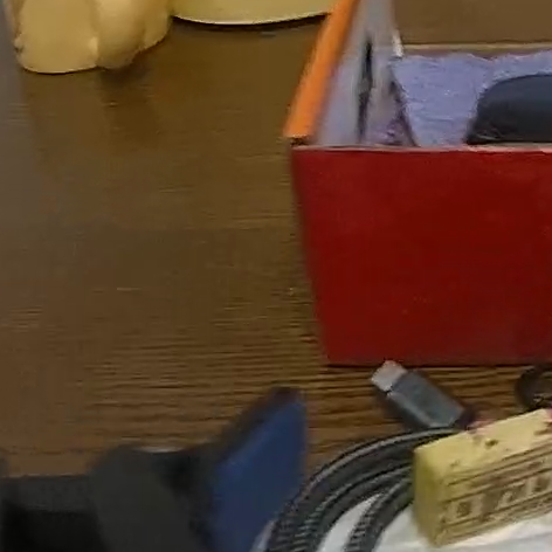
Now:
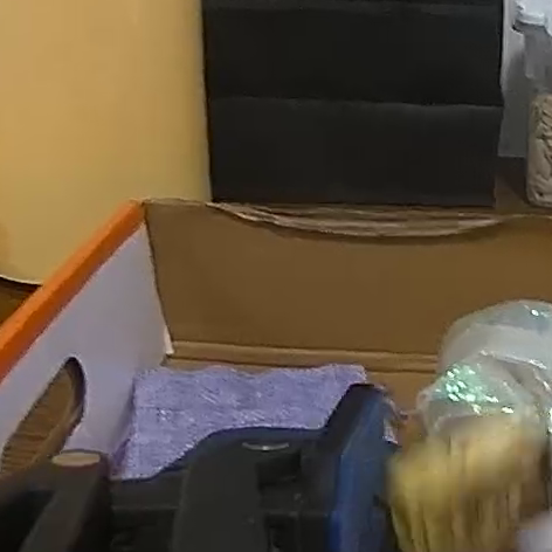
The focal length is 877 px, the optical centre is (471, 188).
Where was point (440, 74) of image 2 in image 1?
out of view
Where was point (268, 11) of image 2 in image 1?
out of view
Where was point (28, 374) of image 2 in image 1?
[358, 35]
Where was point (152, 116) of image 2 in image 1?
out of view
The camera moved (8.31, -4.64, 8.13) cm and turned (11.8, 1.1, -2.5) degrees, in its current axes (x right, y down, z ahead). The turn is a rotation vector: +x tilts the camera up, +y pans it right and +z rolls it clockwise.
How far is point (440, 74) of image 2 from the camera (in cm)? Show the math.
In image 1: out of view, so can't triangulate
Depth by eye ≈ 52.0 cm
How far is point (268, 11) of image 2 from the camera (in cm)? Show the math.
In image 1: out of view, so can't triangulate
Depth by eye ≈ 51.1 cm
